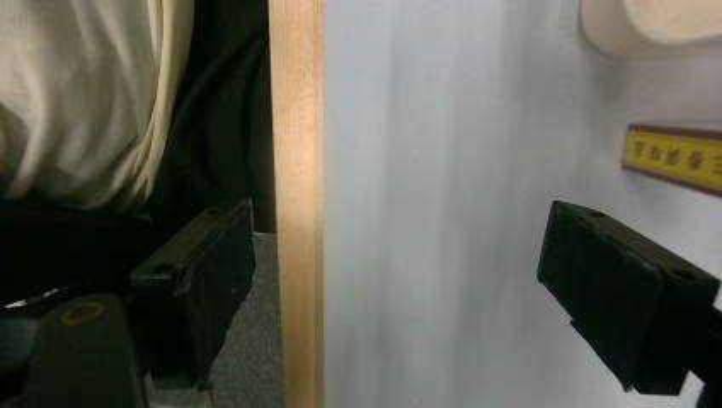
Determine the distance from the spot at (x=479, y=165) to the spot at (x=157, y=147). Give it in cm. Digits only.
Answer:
21.4
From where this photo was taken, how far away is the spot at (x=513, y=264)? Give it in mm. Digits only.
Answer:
209
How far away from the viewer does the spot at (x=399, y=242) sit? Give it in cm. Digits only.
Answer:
21.4
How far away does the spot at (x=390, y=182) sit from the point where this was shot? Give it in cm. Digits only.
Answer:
20.6
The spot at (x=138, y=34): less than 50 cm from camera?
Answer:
yes
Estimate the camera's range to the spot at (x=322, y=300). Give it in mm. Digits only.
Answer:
241
